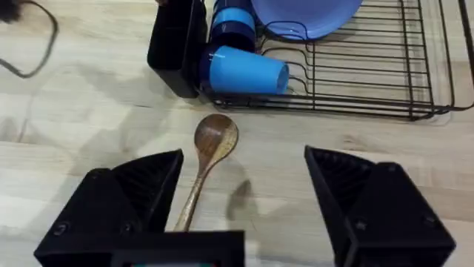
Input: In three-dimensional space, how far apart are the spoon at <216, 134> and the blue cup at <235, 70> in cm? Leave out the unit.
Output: 11.3
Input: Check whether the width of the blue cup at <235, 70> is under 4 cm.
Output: no
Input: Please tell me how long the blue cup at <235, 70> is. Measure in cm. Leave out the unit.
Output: 13.2
